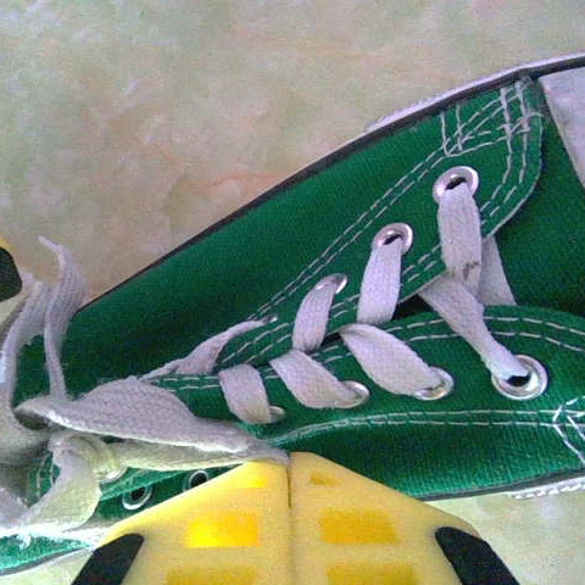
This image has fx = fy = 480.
1. To hold on to the top eyelet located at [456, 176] with a single half-width crop, which side should I cut away, left or right?
left
2. In a top-bottom mirrored copy of this photo, which side shows the shoe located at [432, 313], right or left?
right
3. Say the top eyelet is blown rightward. Does it drift toward the middle or the edge of the image?
the edge
